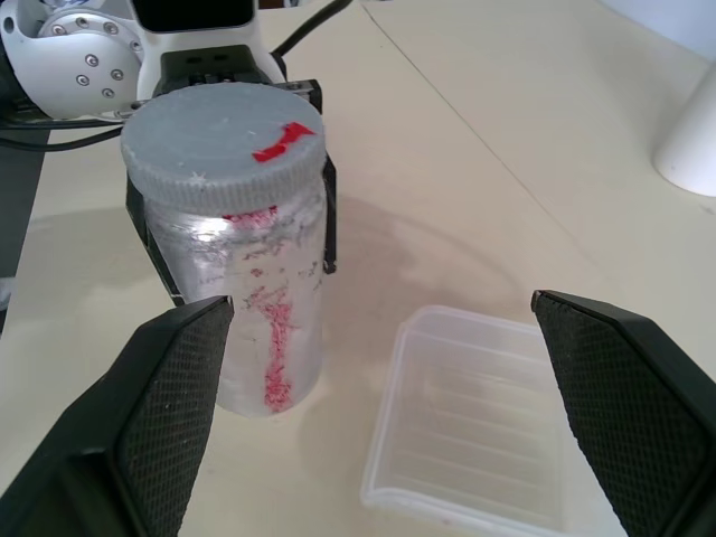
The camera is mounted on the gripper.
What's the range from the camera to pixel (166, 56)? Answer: roughly 16.4 cm
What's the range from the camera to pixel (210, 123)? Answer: roughly 10.8 cm
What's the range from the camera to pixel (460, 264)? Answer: roughly 31.0 cm
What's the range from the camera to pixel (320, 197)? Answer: roughly 12.0 cm
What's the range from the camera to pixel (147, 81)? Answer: roughly 17.8 cm
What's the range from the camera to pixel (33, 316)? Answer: roughly 26.5 cm
